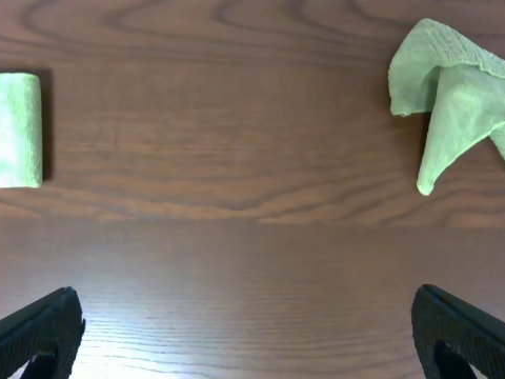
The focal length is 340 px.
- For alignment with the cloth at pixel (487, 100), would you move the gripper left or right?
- Right
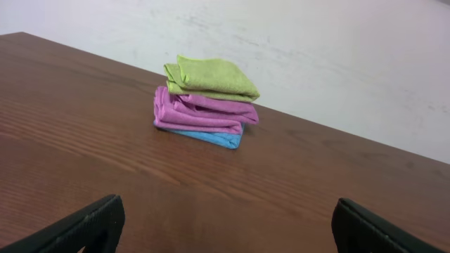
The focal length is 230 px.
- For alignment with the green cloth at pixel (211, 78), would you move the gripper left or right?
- Left
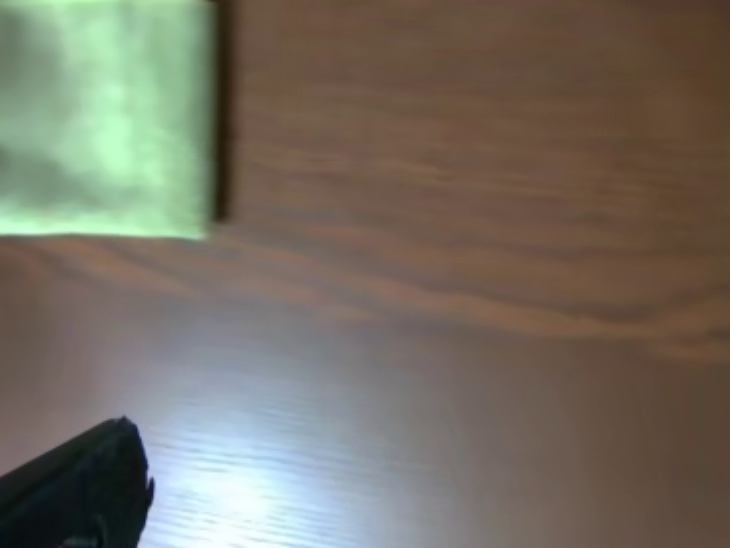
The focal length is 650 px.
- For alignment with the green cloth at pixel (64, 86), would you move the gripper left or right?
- Left
